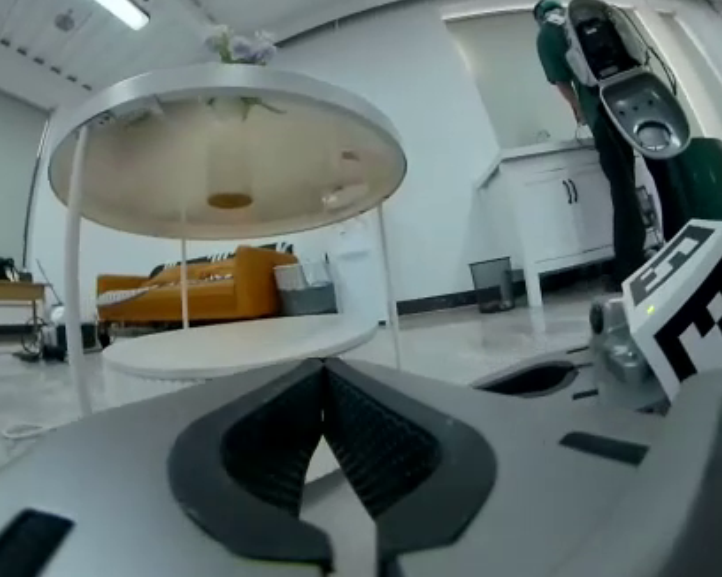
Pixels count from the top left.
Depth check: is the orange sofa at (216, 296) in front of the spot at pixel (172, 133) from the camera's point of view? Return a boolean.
False
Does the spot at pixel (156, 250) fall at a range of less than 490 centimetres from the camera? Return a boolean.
True
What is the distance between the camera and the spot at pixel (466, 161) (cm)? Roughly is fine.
Roughly 173 centimetres.
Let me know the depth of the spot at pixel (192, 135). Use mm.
Somewhere near 205 millimetres.
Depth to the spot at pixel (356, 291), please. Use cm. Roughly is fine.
160 centimetres from the camera.
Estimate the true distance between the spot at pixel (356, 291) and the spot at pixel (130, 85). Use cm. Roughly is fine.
Around 149 centimetres, point to point.
